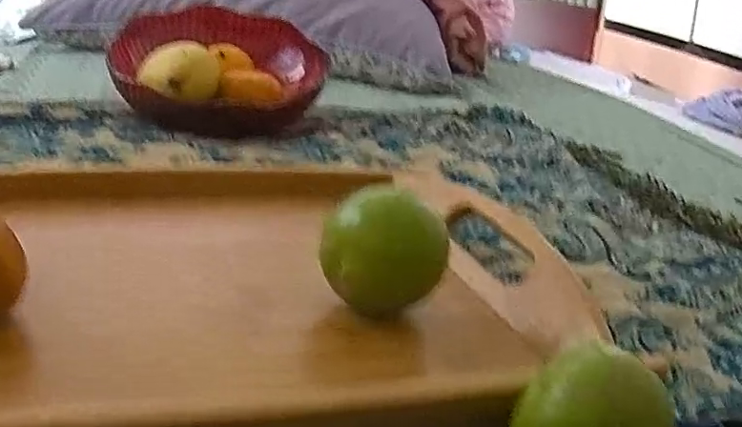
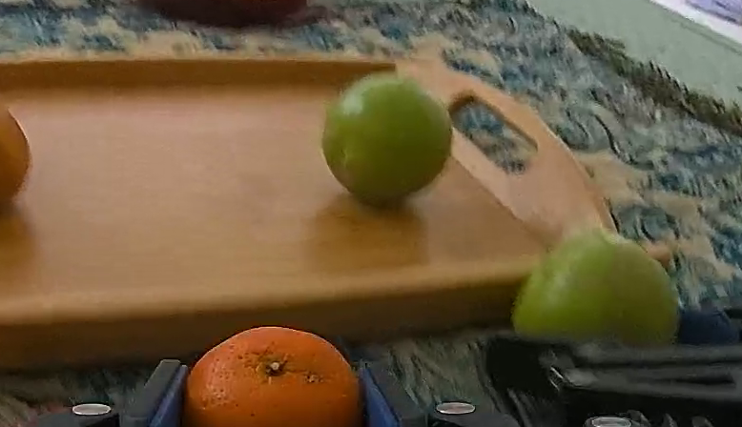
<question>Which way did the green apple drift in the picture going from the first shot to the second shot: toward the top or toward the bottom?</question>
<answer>Toward the top</answer>
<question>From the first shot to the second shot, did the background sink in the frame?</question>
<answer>No</answer>
